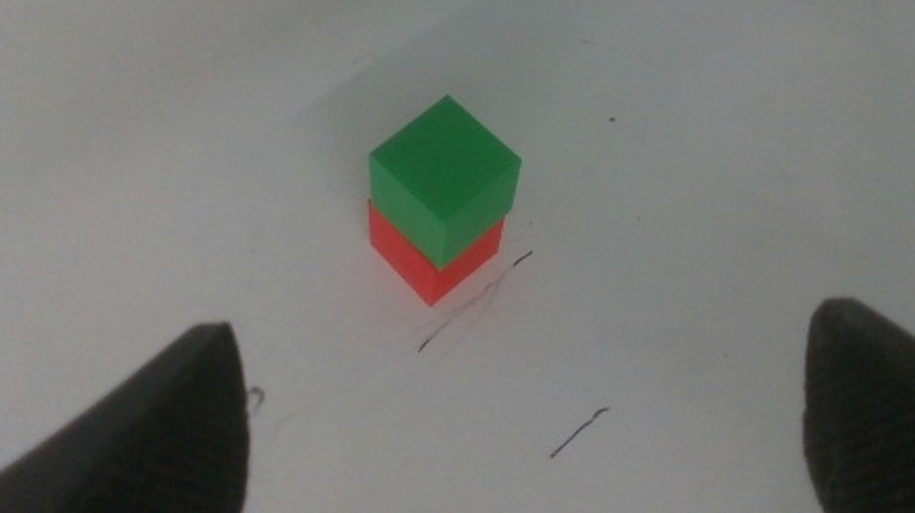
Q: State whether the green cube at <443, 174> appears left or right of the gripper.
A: left
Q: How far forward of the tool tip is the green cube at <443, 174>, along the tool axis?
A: 0.281 metres
